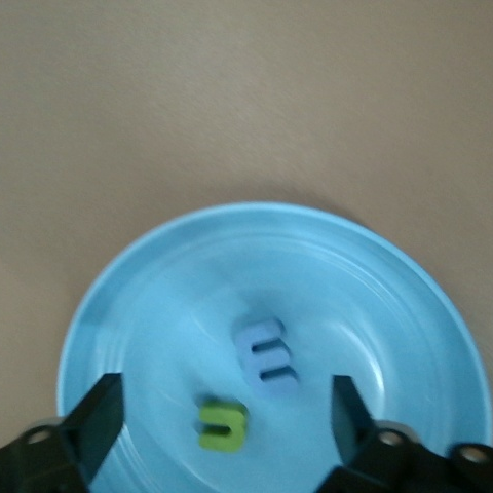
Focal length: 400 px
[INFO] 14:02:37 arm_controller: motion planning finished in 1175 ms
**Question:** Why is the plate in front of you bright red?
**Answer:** The plate isn't red; it's light blue.

**Question:** The blue letter seen at x=264, y=355 closer than 1.5 centimetres to the fingertips? (yes/no)
**Answer:** No.

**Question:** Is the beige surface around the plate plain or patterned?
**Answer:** Plain, with no obvious pattern

**Question:** up or down in the cam view to aim at the green letter seen at x=223, y=423
**Answer:** Down.

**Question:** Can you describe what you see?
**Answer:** I see a light blue plate on a beige surface, holding a green letter and a blue letter, with my dark gripper fingers at the lower edges.

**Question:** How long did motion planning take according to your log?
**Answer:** Motion planning took 1175 ms.

